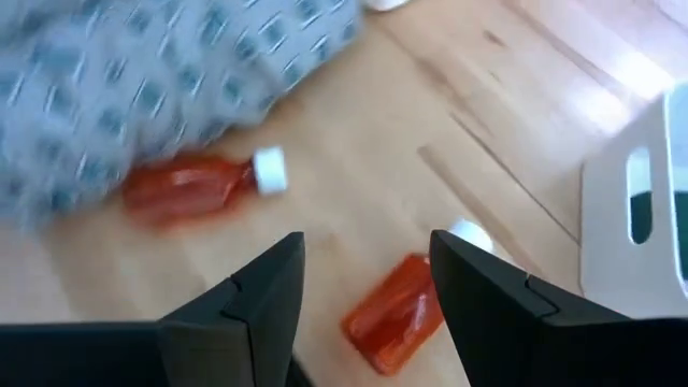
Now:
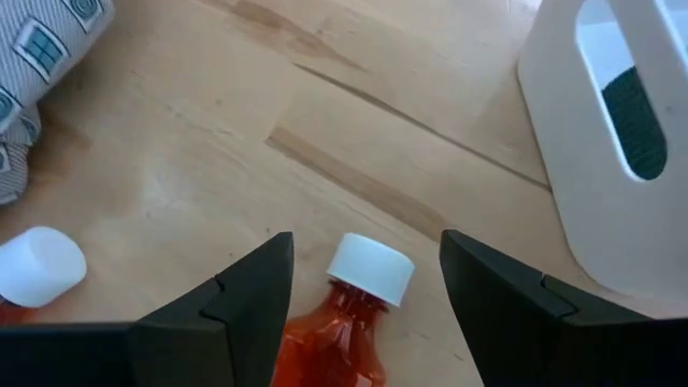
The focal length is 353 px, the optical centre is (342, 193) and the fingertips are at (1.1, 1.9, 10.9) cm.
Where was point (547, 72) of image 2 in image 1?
[603, 176]
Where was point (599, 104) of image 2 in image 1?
[627, 203]
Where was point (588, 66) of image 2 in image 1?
[628, 181]
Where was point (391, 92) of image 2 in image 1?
[502, 151]
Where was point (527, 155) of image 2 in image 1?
[572, 220]
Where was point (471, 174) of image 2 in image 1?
[536, 219]
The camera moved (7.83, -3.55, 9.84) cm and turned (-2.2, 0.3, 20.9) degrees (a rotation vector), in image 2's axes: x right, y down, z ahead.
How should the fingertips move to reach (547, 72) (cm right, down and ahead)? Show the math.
Match in image 1: (603, 176)
Lens distortion: small, but the point shifts too little to triangulate reliably
Depth by eye: about 13.8 cm
Right of the camera: about 8.2 cm
Down from the camera: about -4.8 cm
Offset = (right, down, depth) - fingertips = (8.2, -4.8, 13.8) - (1.1, 1.9, 10.9) = (7.1, -6.7, 2.9) cm
If I closed now, would that point be between the fingertips? no
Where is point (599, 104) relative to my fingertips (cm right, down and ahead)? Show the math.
Match in image 1: (627, 203)
Lens distortion: small, but the point shifts too little to triangulate reliably
Depth by eye: about 10.8 cm
Right of the camera: about 8.0 cm
Down from the camera: about -2.8 cm
Offset = (right, down, depth) - fingertips = (8.0, -2.8, 10.8) - (1.1, 1.9, 10.9) = (6.9, -4.7, -0.1) cm
If I closed now, would that point be between the fingertips? no
